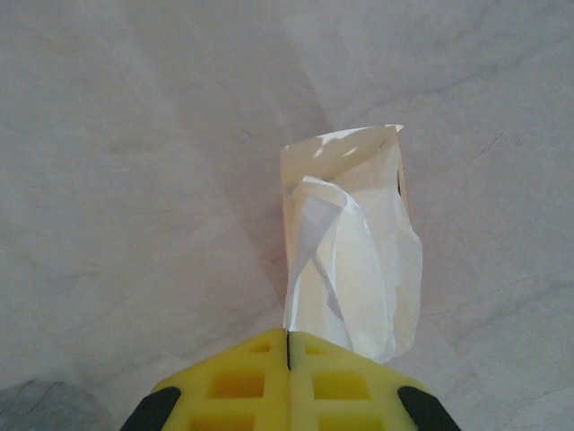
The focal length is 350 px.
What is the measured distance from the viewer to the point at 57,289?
24.5 centimetres

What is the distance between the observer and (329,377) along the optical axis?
2.78 inches

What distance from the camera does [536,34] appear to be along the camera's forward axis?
0.266m

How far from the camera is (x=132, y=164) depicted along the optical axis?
254mm

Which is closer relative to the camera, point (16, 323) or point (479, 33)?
point (16, 323)

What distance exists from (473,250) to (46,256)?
30.3cm

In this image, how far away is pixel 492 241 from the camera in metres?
0.249

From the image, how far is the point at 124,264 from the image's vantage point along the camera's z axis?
0.247 m

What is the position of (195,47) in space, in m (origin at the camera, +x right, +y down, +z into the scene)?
(-0.065, -0.128, 0.264)

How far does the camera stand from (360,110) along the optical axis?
0.259 metres

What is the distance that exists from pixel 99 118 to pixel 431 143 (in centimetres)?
24.5

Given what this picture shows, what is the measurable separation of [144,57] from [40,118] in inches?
3.51

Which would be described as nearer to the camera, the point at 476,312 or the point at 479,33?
the point at 476,312

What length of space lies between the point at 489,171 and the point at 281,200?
15.3 cm

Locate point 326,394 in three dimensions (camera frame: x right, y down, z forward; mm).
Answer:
(9, 36, 71)

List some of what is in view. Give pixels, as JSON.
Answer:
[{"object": "coffee filter", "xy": [359, 270]}, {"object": "cream sleeve", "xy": [309, 171]}]

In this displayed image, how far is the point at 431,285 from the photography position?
246 millimetres
